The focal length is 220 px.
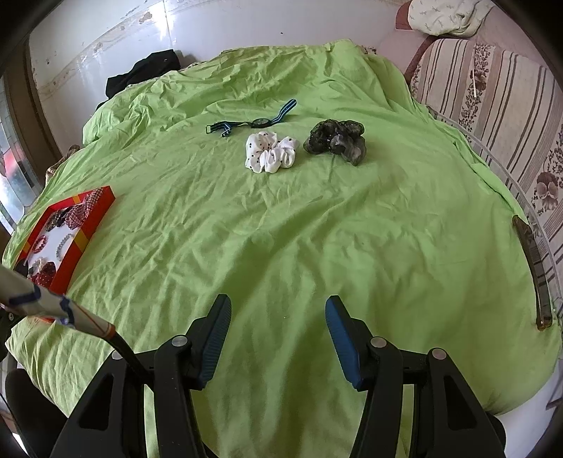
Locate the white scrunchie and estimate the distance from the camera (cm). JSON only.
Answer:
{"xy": [271, 151], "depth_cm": 30.0}

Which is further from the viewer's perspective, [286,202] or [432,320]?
[286,202]

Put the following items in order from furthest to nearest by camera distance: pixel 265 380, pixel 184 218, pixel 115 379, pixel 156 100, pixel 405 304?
pixel 156 100 → pixel 184 218 → pixel 405 304 → pixel 265 380 → pixel 115 379

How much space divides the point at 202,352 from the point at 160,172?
0.371 meters

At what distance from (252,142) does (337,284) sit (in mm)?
250

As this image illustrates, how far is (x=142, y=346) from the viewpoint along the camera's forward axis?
0.480 feet

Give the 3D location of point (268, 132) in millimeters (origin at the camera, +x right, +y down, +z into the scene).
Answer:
(-16, -182, 326)

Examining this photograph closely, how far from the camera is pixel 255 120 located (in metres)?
0.450

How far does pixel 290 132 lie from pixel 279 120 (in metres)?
0.078

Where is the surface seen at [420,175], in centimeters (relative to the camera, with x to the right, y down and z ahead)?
(21.6, -10.2, 26.4)

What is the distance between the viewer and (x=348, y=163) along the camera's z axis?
11.54 inches

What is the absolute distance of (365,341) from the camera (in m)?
0.076

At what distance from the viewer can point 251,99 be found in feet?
1.525

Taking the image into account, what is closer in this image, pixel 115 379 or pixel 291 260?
pixel 115 379

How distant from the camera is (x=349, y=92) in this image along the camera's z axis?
1.286 feet

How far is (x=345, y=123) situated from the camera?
0.291 meters

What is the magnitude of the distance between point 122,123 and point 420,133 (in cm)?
81.8

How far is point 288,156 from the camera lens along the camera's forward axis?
297mm
